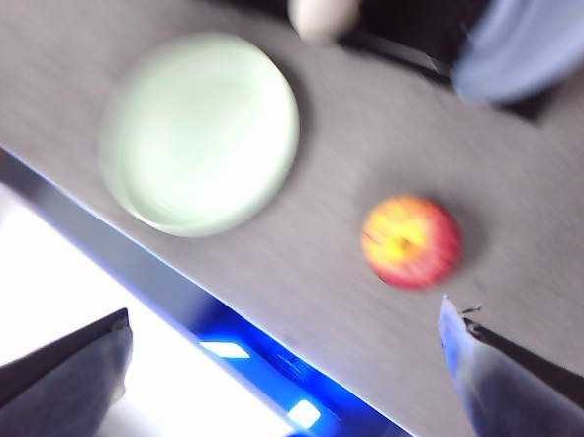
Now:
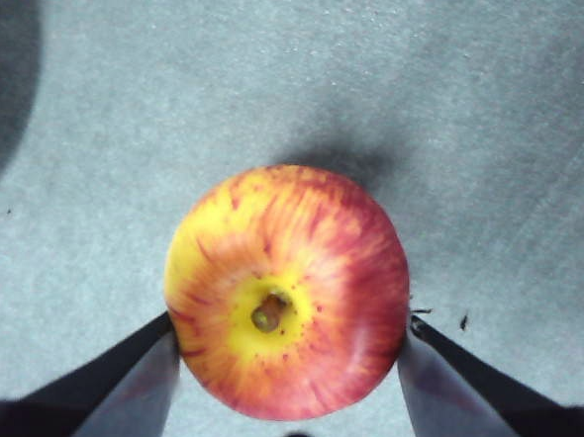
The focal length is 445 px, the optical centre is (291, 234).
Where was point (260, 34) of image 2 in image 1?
[402, 153]
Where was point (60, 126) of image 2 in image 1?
[310, 180]
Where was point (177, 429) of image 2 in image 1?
[334, 320]
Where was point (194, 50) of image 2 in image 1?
[372, 157]
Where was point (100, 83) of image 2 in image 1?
[330, 165]
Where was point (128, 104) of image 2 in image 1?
[340, 174]
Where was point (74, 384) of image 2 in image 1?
on the gripper
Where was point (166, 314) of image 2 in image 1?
on the gripper
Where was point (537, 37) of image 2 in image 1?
[525, 167]
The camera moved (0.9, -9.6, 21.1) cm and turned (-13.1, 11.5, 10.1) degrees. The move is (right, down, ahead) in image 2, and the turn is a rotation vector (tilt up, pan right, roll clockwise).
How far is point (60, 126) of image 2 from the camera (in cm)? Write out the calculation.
In image 1: (310, 180)
Lens distortion: small
With the camera's turn undone = (310, 180) rotated by (13.1, -11.5, -10.1) degrees = (199, 76)
Shift in x = 199 - 60 = 139 px
Pixels from centre = 199 - 291 = -92 px
Depth = (focal length * move right - pixels from centre * move ahead) / shift = (445 * 0.9 - (-92) * 21.1) / 139 = (400.5 - (-1941.2)) / 139 = 2341.7 / 139 = 16.8 cm
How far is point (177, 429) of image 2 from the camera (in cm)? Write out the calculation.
In image 1: (334, 320)
Lens distortion: small
With the camera's turn undone = (334, 320) rotated by (13.1, -11.5, -10.1) degrees = (250, 216)
Shift in y = 216 - 429 = -213 px
Pixels from centre = 216 - 234 = -18 px
Depth = (focal length * move down - pixels from centre * move ahead) / shift = (445 * (-9.6) - (-18) * 21.1) / (-213) = (-4272 - (-379.8)) / (-213) = -3892.2 / (-213) = 18.3 cm
